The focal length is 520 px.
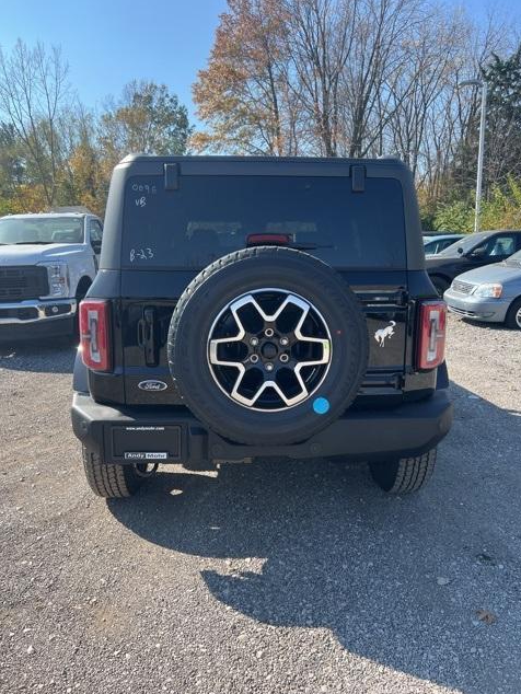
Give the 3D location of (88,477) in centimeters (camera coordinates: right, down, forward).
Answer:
(-103, 78, 312)

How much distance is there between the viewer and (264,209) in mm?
2812

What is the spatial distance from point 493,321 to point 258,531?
23.3 feet

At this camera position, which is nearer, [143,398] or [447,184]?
[143,398]

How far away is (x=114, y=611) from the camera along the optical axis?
2423mm

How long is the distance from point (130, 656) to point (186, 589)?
45 centimetres

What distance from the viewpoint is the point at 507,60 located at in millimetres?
27223

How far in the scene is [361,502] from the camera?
334 centimetres

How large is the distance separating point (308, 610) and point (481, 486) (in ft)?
5.81

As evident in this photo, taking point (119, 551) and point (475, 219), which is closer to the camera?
point (119, 551)

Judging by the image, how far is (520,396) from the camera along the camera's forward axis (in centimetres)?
554

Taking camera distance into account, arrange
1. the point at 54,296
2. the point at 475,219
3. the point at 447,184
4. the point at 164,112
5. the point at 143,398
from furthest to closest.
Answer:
the point at 164,112 > the point at 447,184 > the point at 475,219 > the point at 54,296 > the point at 143,398

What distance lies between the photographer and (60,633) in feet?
7.52

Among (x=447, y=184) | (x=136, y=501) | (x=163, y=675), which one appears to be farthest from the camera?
(x=447, y=184)

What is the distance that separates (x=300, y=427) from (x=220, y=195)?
131 centimetres

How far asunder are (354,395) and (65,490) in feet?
7.36

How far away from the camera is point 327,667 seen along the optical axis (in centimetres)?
210

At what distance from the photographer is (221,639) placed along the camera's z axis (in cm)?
225

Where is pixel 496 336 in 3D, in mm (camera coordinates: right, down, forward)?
(3820, -168, 8414)

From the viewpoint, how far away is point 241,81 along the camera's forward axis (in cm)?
2621

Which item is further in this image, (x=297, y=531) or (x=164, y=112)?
(x=164, y=112)

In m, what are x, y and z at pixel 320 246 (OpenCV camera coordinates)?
(0.32, -0.54, 2.78)

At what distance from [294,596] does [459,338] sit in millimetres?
6772
